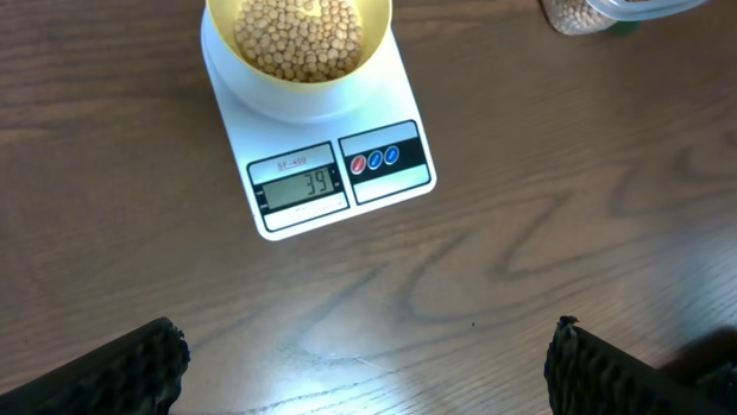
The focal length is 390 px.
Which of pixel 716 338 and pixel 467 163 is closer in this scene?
pixel 467 163

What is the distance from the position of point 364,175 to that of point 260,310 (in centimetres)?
13.5

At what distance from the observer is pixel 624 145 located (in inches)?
15.30

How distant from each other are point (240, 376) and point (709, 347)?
1.478 ft

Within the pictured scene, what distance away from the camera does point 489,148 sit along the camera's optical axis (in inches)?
14.10

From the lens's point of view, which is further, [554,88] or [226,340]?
[554,88]

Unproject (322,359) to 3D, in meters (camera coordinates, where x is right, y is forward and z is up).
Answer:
(-0.037, 0.309, -0.122)

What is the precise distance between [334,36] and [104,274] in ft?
0.807

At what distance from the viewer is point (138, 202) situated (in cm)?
29.4

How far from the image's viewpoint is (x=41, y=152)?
0.934ft

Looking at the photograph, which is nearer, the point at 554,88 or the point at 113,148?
the point at 113,148

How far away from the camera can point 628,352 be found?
0.364m

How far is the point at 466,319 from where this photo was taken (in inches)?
13.24

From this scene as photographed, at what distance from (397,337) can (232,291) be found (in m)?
0.139

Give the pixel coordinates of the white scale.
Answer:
(342,175)

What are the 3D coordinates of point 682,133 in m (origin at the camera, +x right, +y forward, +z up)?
(0.334, 0.405, 0.078)

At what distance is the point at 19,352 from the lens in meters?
0.269

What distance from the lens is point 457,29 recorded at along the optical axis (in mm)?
365
